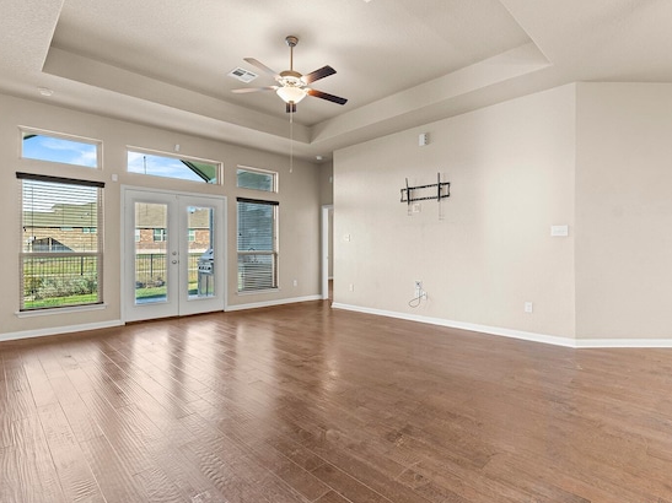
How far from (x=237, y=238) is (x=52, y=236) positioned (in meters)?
2.71

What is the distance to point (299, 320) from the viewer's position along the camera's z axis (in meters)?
5.77

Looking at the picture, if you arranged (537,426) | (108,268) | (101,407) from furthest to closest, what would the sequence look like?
(108,268)
(101,407)
(537,426)

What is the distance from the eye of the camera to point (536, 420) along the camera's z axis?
2290 mm

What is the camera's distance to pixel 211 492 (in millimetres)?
1703

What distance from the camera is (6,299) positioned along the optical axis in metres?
4.71

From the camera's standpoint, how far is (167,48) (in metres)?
4.05

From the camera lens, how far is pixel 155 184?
19.3 feet

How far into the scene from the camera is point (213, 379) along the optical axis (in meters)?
3.18

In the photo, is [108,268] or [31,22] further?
[108,268]

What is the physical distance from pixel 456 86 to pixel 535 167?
1.44m

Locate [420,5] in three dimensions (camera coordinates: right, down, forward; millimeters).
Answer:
(795, -2288, 3193)

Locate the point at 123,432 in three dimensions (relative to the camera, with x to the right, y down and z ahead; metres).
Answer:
(-1.34, 1.15, 2.31)

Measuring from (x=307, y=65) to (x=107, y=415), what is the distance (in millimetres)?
4120

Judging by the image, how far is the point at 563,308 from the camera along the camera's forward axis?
407 centimetres

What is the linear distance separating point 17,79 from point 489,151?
5.78m

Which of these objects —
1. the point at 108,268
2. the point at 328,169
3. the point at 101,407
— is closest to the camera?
the point at 101,407

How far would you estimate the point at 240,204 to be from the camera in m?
6.90

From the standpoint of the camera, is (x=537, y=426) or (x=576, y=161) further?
(x=576, y=161)

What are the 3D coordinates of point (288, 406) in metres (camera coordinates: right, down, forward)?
(-0.34, 1.14, 2.60)

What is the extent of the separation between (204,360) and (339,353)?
56.0 inches

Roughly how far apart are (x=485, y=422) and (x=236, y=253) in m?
5.50

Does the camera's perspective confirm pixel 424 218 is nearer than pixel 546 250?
No
